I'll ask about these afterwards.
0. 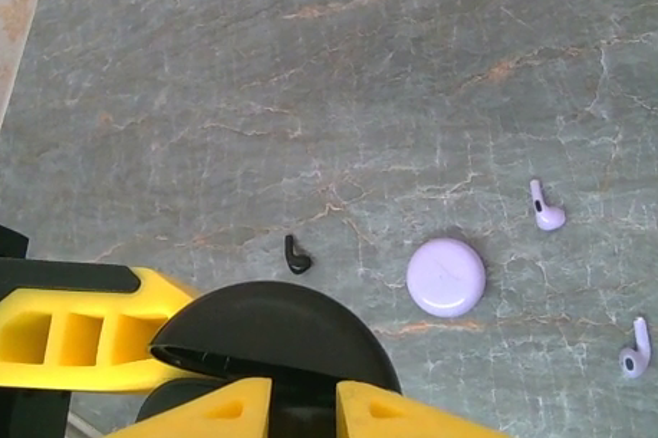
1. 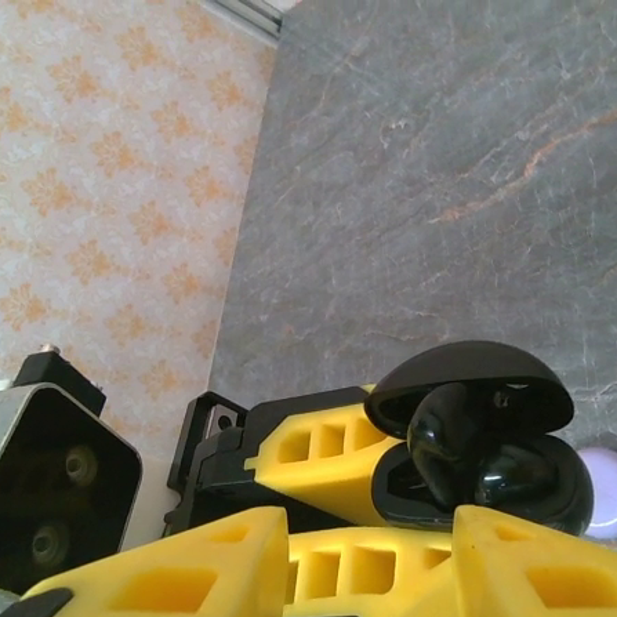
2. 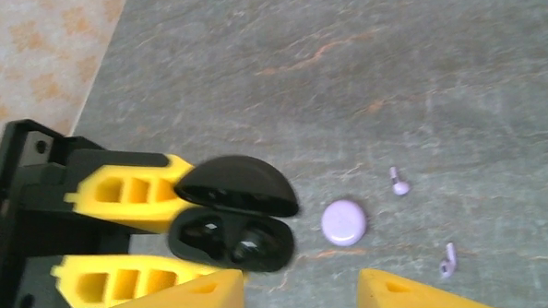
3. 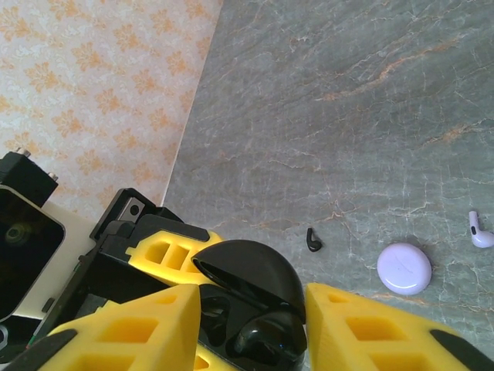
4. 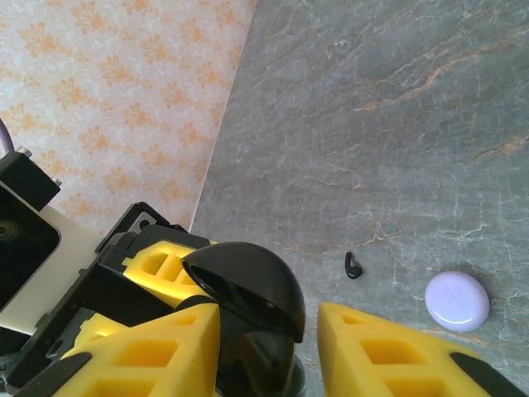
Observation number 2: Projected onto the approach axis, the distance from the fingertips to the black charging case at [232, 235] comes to 4 centimetres.
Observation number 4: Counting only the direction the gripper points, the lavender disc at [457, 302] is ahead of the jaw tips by 13 centimetres.
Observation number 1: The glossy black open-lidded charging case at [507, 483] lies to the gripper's right.
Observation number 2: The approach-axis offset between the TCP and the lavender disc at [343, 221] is 25 centimetres.
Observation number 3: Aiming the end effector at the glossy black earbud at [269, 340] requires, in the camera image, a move down.
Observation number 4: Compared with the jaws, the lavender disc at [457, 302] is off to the right.
